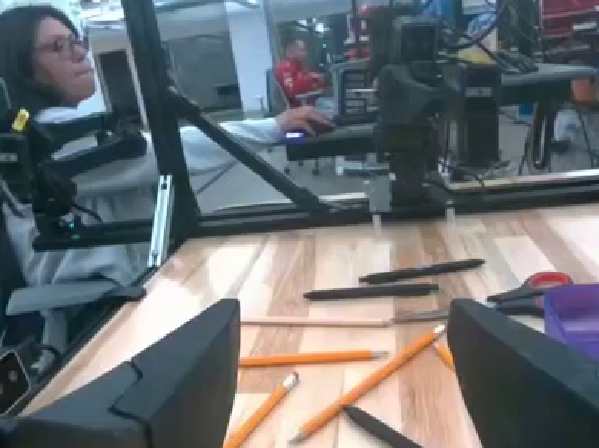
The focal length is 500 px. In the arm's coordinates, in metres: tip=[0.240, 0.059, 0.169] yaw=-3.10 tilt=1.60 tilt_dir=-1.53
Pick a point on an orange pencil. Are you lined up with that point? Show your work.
Orange pencil: pixel (416, 345)
Going straight down, the gripper lands: below the image
Offset right in the image ≈ 0.070 m
Offset up in the image ≈ 0.275 m
Image right, in the arm's axes = (cos(yaw), sin(yaw)) = (cos(-3.10), sin(-3.10)) = (-0.999, -0.042)
Image up, in the arm's axes = (-sin(yaw), cos(yaw)) = (0.042, -0.999)
Move = offset right × image right + offset up × image up = 0.070 × (-0.999, -0.042) + 0.275 × (0.042, -0.999) = (-0.058, -0.278) m
Goal = tip + move = (0.240, 0.059) + (-0.058, -0.278) = (0.182, -0.219) m
Distance to move = √((-0.058)² + (-0.278)²) = 0.284 m
Lined up (within 0.02 m)? 0.284 ≥ 0.02, so no
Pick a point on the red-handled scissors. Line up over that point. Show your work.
Red-handled scissors: pixel (516, 303)
Going straight down, the gripper lands: below the image
Offset right in the image ≈ 0.174 m
Offset up in the image ≈ 0.324 m
Image right, in the arm's axes = (cos(yaw), sin(yaw)) = (cos(-3.10), sin(-3.10)) = (-0.999, -0.042)
Image up, in the arm's axes = (-sin(yaw), cos(yaw)) = (0.042, -0.999)
Move = offset right × image right + offset up × image up = 0.174 × (-0.999, -0.042) + 0.324 × (0.042, -0.999) = (-0.160, -0.331) m
Goal = tip + move = (0.240, 0.059) + (-0.160, -0.331) = (0.080, -0.272) m
Distance to move = √((-0.160)² + (-0.331)²) = 0.368 m
Lined up to begin with (within 0.02 m)? 0.368 ≥ 0.02, so no
